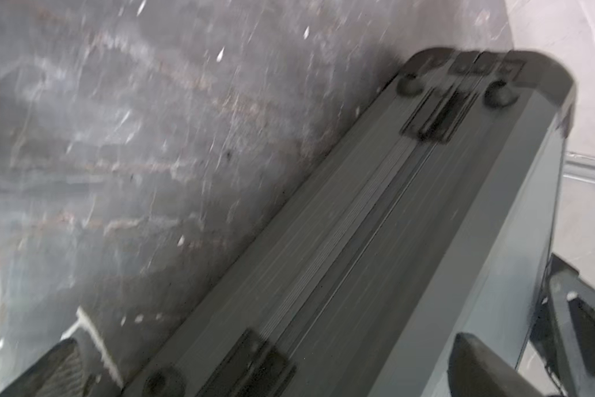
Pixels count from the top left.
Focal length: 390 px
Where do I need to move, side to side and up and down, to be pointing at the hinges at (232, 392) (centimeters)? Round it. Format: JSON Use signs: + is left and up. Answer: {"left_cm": 1, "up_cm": -6}
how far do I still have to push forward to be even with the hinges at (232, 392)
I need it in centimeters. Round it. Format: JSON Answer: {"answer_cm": 3}
